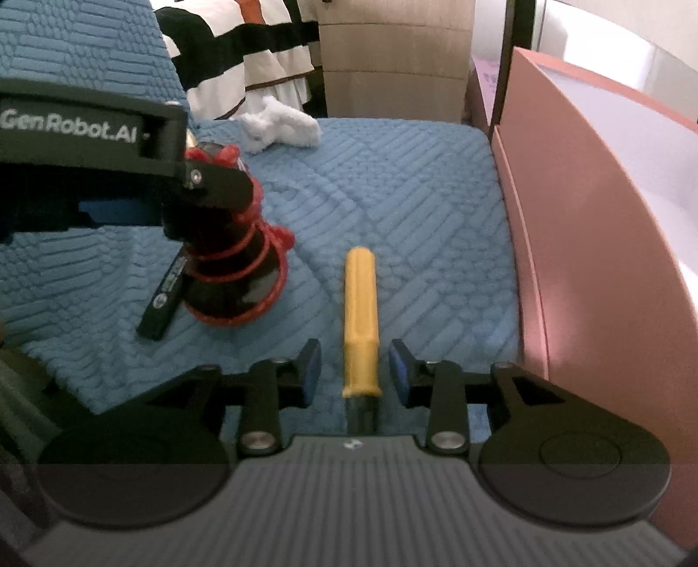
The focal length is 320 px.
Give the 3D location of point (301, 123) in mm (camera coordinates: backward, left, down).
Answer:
(-289, 53, -145)

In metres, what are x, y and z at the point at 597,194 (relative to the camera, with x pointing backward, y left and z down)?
(-0.108, -0.104, -0.034)

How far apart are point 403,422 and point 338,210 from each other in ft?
0.540

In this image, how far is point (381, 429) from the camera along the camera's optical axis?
0.145m

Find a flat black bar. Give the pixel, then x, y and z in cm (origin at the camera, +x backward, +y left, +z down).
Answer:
(164, 301), at (-20.2, 13.6, 2.0)

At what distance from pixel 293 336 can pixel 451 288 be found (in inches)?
4.06

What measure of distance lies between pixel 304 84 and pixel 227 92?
16.63 inches

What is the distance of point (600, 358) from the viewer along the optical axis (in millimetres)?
95

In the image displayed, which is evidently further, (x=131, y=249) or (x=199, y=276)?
(x=131, y=249)

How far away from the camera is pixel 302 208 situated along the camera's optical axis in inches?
10.13

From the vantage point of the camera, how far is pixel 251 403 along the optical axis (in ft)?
0.232

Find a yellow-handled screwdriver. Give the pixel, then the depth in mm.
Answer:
(360, 305), 162 mm

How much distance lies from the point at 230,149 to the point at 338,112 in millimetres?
872

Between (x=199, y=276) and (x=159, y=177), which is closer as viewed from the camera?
(x=159, y=177)

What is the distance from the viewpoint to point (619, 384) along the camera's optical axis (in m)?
0.078

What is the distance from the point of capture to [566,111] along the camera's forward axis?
5.26 inches

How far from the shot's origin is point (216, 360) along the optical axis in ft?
0.600

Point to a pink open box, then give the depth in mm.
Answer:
(589, 218), 116 mm

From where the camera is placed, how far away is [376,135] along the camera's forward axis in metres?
0.316

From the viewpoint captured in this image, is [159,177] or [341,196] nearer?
[159,177]
